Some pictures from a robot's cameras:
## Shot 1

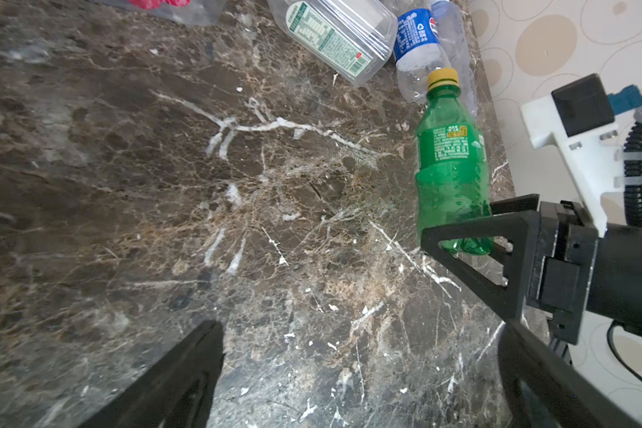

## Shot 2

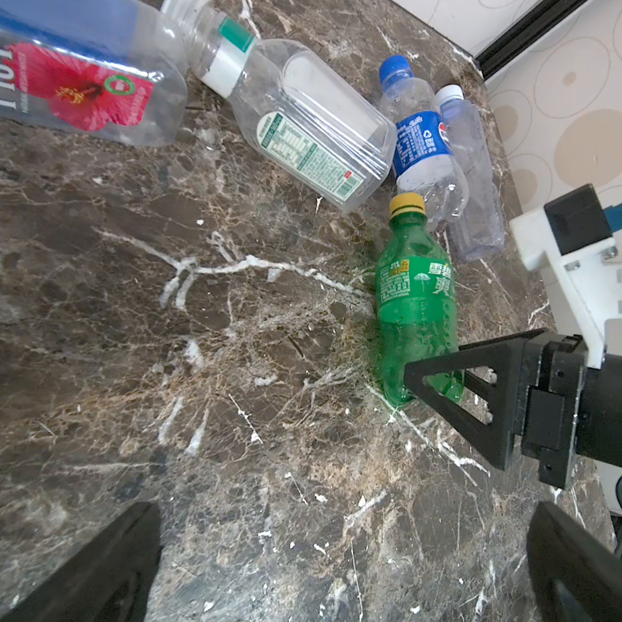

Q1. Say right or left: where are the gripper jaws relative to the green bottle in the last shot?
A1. left

